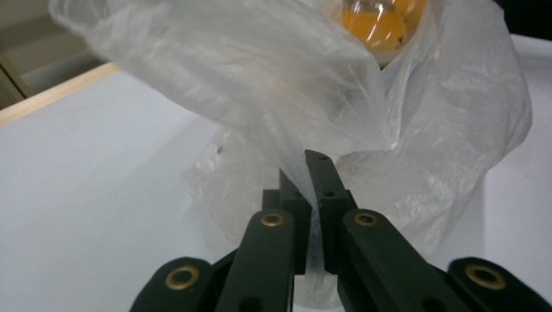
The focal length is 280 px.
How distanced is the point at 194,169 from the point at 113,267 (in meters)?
0.10

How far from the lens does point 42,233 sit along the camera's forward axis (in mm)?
213

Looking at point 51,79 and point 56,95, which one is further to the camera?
point 51,79

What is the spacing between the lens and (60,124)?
0.985 feet

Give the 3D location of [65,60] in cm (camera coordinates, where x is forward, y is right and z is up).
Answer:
(148.9, -111.9, 51.1)

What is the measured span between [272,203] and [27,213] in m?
0.24

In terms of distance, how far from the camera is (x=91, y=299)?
0.592 feet

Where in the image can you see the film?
(313, 130)

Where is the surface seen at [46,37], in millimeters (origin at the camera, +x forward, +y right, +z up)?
(1243, -1020, 530)

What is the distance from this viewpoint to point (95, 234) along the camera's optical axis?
0.21 metres

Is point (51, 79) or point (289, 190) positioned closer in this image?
point (289, 190)

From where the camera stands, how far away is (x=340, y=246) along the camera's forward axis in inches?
2.96

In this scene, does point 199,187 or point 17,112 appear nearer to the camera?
point 199,187

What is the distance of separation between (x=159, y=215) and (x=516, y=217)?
0.28 metres

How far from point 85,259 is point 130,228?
3.4cm

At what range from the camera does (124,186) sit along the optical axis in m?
0.24

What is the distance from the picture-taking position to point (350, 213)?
74 millimetres

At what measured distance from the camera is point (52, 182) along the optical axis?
0.25m
